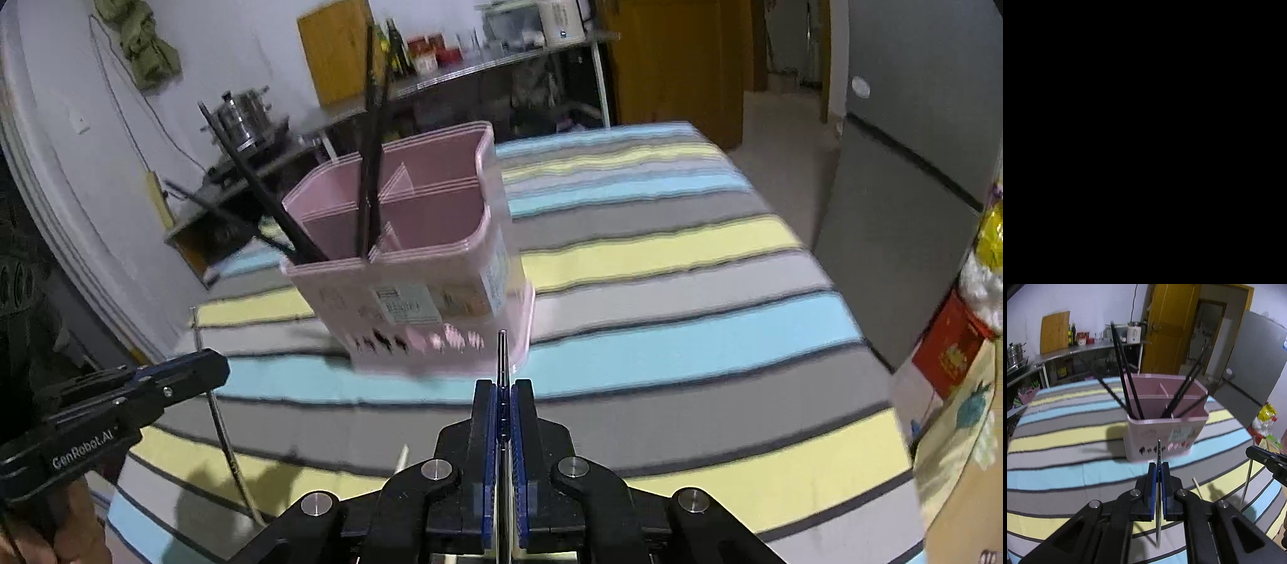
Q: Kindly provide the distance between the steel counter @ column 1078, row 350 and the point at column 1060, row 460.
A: 40.5 inches
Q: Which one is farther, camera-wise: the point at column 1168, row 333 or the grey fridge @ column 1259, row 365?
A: the point at column 1168, row 333
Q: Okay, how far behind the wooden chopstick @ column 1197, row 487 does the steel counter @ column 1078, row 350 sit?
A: 25.7 inches
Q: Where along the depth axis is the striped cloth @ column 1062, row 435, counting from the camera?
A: 10.9 inches
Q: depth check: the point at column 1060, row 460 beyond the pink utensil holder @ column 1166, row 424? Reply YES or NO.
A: YES
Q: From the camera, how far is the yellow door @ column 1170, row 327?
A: 54.2 inches
